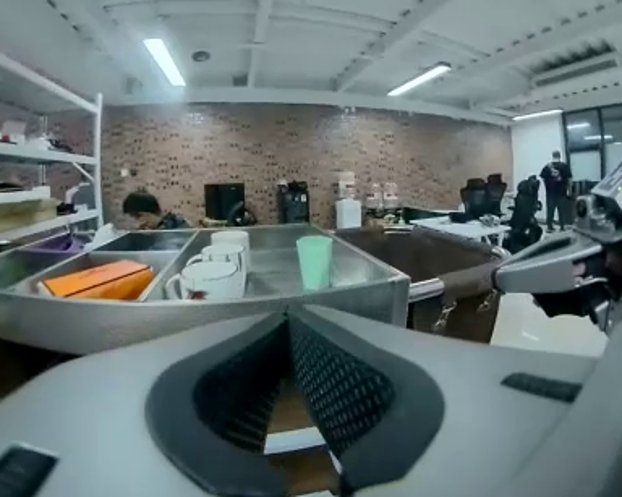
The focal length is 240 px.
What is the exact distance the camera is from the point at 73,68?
4.323 feet

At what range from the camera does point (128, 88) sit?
96.09 inches

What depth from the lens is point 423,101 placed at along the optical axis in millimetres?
3917

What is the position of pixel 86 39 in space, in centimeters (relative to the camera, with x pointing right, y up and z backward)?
(-235.0, 205.9, -127.3)

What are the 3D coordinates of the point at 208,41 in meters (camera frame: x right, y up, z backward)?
(-1.118, 2.260, -1.899)

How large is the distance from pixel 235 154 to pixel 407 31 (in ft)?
8.99

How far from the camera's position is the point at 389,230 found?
78.2 centimetres

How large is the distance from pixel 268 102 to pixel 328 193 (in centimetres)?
174.0

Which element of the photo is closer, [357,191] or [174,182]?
[174,182]

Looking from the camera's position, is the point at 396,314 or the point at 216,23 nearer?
the point at 396,314

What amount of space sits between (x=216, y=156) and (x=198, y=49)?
59.52 inches

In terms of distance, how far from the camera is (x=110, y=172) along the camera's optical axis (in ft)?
8.88

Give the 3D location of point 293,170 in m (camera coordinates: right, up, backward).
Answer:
(-0.251, 1.187, -3.582)

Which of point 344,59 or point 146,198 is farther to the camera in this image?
point 344,59

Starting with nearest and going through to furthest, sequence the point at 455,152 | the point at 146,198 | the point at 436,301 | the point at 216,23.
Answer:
the point at 436,301 → the point at 146,198 → the point at 216,23 → the point at 455,152

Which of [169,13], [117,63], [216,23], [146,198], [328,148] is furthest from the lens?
[328,148]

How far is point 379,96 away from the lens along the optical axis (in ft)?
12.23

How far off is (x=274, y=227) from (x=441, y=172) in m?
4.87

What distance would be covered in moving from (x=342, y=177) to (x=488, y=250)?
3.47m

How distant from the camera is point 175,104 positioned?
280.3cm

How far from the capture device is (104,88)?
1.97 meters

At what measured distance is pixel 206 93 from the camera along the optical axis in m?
2.88

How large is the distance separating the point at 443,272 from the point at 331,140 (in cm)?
355.0
